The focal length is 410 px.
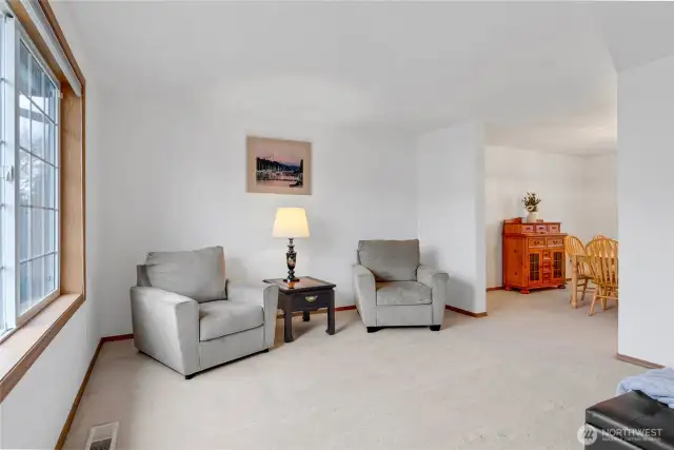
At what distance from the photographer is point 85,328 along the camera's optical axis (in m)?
2.78

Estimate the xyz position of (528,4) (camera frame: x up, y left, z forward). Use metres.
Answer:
(1.16, -1.01, 2.19)

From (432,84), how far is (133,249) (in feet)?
9.97

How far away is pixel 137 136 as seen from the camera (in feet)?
12.7

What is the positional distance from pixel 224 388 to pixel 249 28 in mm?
2226

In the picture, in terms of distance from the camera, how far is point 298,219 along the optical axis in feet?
13.4

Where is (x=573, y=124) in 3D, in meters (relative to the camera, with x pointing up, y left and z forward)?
(1.18, -2.80, 4.91)

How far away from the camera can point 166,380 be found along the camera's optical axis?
2799mm

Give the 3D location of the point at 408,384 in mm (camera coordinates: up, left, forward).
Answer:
(-1043, -466, 2721)

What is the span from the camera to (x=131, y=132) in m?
3.84

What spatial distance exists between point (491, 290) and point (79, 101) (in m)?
5.64

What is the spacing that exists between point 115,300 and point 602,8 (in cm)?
420

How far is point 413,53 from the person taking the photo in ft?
9.16

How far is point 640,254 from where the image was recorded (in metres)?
3.03

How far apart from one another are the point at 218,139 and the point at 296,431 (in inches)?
120

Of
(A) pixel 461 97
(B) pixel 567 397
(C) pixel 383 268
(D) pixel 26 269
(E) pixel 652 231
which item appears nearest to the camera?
(D) pixel 26 269

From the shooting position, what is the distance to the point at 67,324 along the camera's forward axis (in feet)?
7.19

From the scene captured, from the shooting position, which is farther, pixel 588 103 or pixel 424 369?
pixel 588 103

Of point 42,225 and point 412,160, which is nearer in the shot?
point 42,225

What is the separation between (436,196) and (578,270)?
1920mm

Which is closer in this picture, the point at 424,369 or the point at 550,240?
the point at 424,369

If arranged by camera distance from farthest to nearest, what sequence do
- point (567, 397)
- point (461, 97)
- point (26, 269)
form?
point (461, 97), point (567, 397), point (26, 269)

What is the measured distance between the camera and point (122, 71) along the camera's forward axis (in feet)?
10.3
